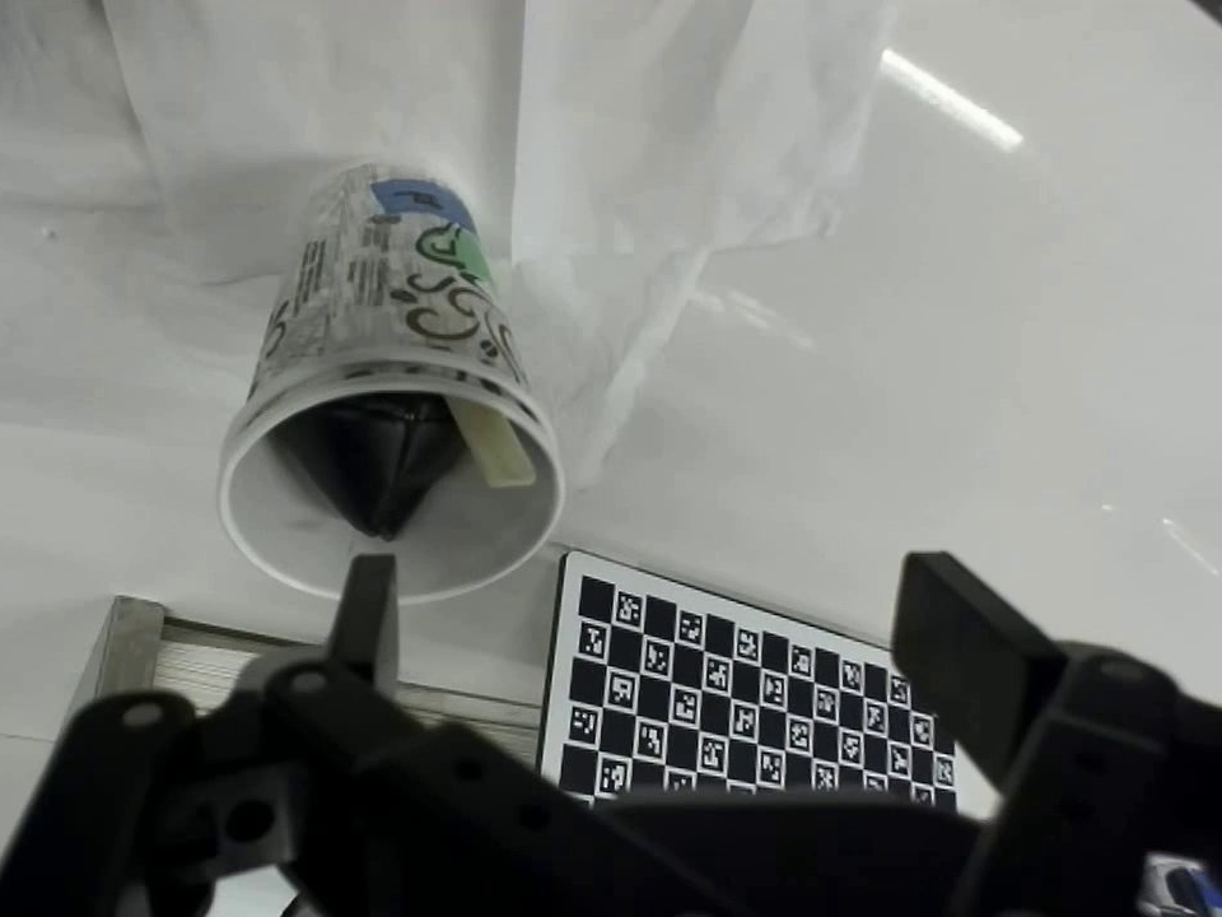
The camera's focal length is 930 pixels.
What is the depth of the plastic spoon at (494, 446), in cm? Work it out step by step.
True span ~ 2.4 cm
Edge pixels: (469, 401), (516, 487)
Span in pixels = sqrt((516 - 469)**2 + (487 - 401)**2) = 98 px
Distance = focal length * true span / span in pixels = 930 * 2.4 / 98 = 22.8 cm
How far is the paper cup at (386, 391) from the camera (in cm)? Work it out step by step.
True span ~ 8.4 cm
Edge pixels: (261, 346), (558, 455)
Span in pixels = sqrt((558 - 261)**2 + (455 - 346)**2) = 316 px
Distance = focal length * true span / span in pixels = 930 * 8.4 / 316 = 24.7 cm
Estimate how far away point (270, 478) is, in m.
0.25
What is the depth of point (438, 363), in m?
0.22
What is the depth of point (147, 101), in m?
0.28
